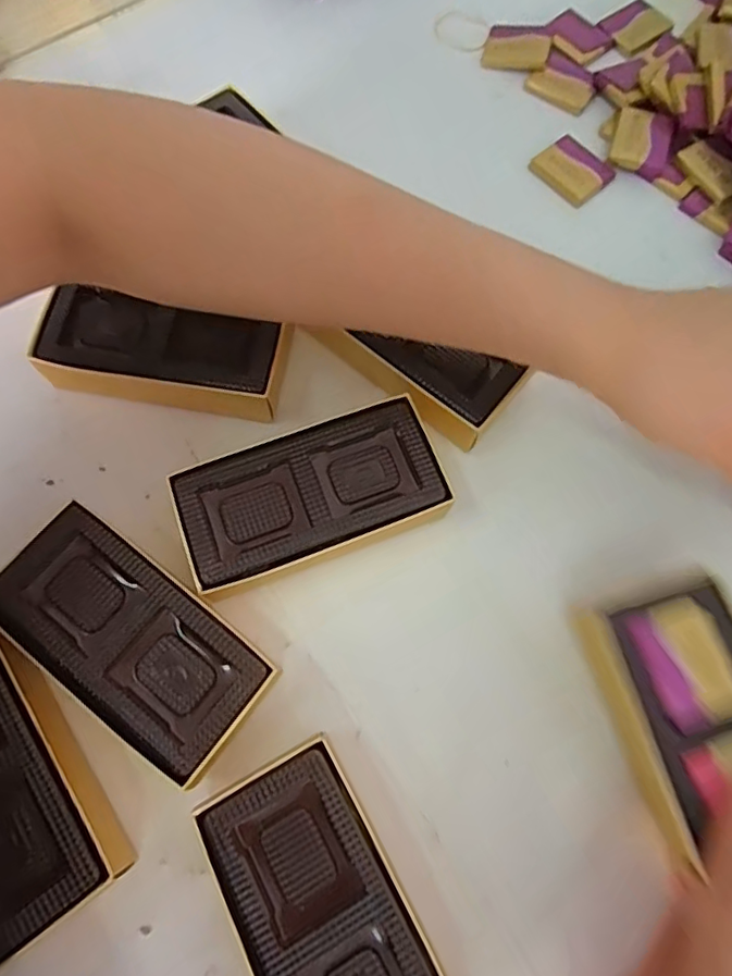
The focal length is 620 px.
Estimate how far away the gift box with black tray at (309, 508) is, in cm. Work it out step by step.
Opposite edges: (182, 540), (434, 451)
True size ≈ 12.0 cm
Apparent size = √((434 − 182)² + (540 − 451)²) = 267 px
Depth = focal length × true size ÷ apparent size = 620 × 12.0 ÷ 267 = 27.9 cm
